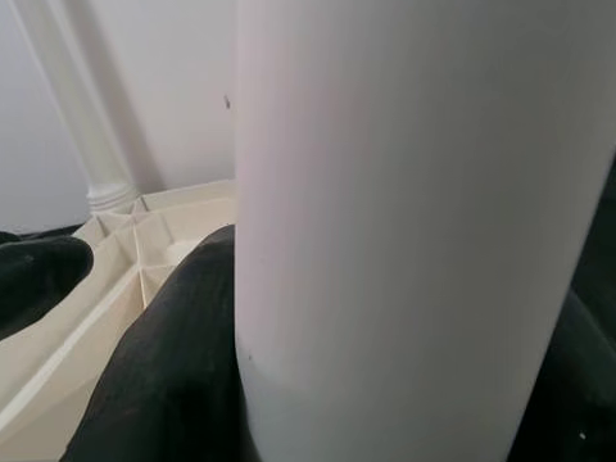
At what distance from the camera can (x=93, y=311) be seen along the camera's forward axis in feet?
1.32

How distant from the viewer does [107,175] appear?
0.53 meters

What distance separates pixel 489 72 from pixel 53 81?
1.742 feet

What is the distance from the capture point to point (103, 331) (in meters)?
0.36

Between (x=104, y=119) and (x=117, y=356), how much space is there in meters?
0.52

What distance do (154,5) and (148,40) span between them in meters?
0.03

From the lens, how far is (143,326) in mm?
61

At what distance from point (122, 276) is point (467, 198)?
1.403 feet

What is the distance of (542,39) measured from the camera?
0.05m

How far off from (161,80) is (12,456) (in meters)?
0.36

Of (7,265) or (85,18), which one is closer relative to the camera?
(7,265)

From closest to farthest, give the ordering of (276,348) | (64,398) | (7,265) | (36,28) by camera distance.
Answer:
(276,348) < (7,265) < (64,398) < (36,28)

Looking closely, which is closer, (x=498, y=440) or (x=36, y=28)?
(x=498, y=440)

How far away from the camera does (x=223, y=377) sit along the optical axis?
0.06 metres

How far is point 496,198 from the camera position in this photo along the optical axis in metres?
0.06

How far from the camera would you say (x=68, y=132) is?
518 millimetres

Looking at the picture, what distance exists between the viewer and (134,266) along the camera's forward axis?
45.3 centimetres

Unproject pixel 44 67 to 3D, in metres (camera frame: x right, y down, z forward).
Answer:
(-0.252, -0.156, 0.479)

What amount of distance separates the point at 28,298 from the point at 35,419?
0.15 meters

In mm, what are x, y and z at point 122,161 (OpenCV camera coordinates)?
(-194, -73, 533)

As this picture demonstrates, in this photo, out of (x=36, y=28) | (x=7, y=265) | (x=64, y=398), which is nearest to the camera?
(x=7, y=265)

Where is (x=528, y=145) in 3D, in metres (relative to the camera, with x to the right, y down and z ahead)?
(0.023, -0.009, 0.054)
